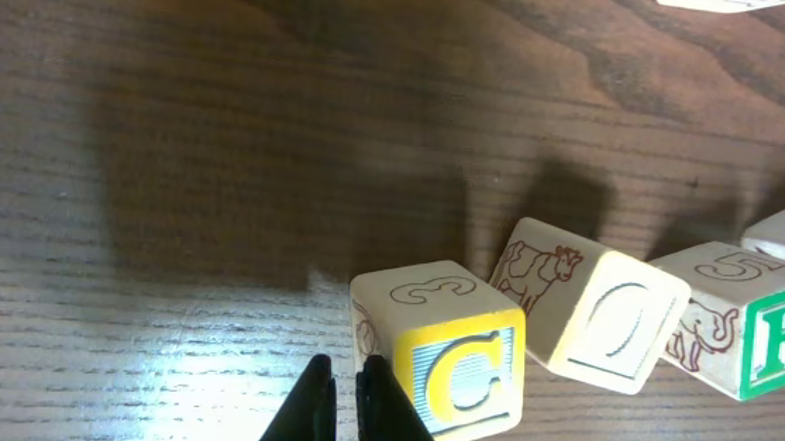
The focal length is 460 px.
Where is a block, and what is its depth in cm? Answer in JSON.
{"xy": [434, 320], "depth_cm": 9.0}
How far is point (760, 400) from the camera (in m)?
0.171
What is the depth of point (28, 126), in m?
0.089
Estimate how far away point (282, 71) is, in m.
0.099
